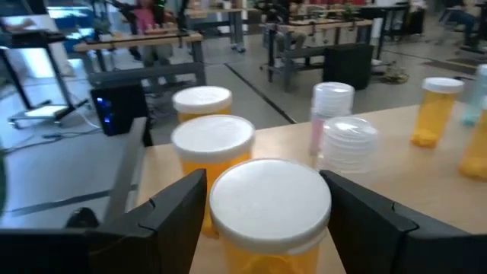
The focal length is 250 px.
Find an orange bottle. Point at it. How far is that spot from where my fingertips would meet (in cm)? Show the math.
Where the fingertips would meet: pixel (268, 182), depth: about 11.0 cm
Orange bottle: pixel (268, 217), depth: about 8.2 cm
Ahead = object depth - fingertip depth = 8.2 - 11.0 = -2.8 cm
Right of the fingertips: about -0.2 cm
Down from the fingertips: about 0.7 cm
Total distance = sqrt(ahead^2 + right^2 + down^2) = sqrt((-2.8)^2 + (-0.2)^2 + 0.7^2) = 2.9 cm
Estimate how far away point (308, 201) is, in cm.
8.7
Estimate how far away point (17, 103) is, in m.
3.351
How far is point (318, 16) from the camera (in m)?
3.749
